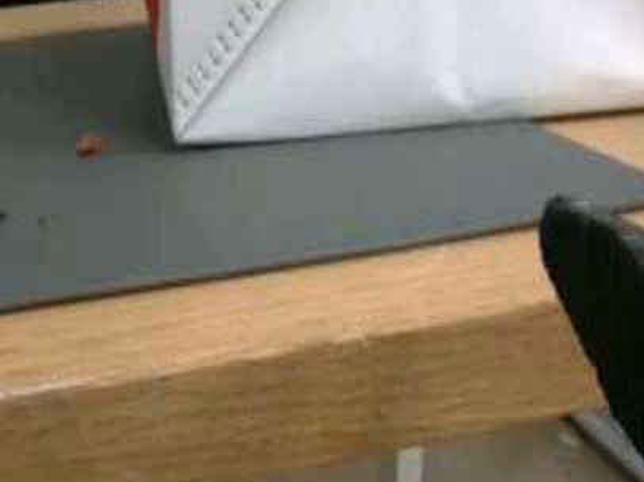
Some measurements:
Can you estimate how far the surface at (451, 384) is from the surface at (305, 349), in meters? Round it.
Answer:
0.03m
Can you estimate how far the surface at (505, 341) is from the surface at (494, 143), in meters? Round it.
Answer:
0.10m
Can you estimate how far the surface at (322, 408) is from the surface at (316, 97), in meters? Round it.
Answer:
0.12m
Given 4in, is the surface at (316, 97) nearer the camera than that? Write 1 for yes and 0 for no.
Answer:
0
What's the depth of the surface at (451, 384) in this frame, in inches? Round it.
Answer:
7in
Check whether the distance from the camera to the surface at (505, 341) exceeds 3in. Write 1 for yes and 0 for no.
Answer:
1
